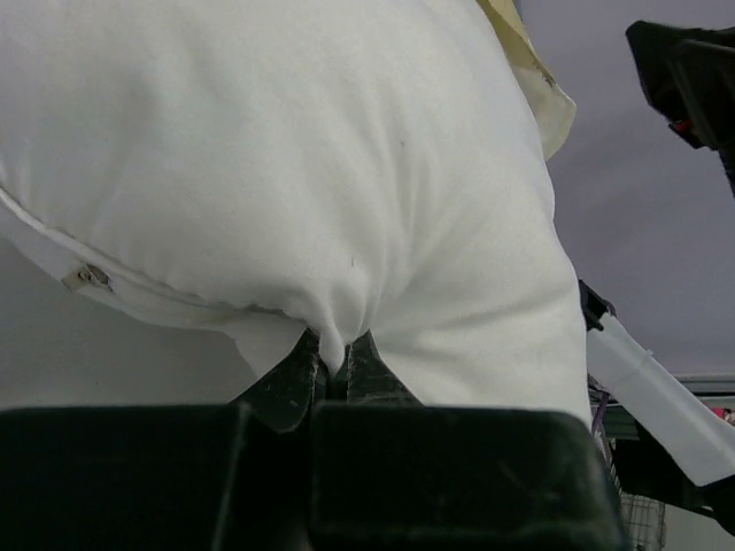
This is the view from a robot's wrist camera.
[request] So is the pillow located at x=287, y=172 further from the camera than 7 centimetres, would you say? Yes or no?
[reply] yes
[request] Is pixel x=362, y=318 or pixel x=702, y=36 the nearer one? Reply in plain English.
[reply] The closer one is pixel x=362, y=318.
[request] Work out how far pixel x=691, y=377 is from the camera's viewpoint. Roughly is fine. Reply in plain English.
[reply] Estimated at 75 centimetres.
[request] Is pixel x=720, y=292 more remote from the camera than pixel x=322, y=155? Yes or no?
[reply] yes
